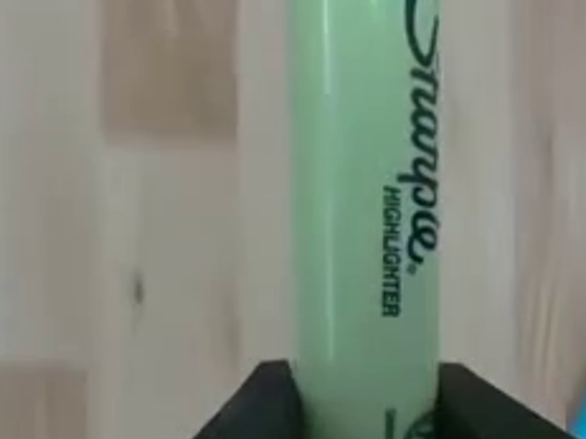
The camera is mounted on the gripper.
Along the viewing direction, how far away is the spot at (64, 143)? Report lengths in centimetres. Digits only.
27.6

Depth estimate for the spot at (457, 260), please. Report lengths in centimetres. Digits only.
25.7

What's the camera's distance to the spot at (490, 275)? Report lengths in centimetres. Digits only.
25.6

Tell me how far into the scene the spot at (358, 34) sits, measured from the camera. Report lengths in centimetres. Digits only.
8.9

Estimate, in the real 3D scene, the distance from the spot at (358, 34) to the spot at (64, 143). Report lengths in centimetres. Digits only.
20.5

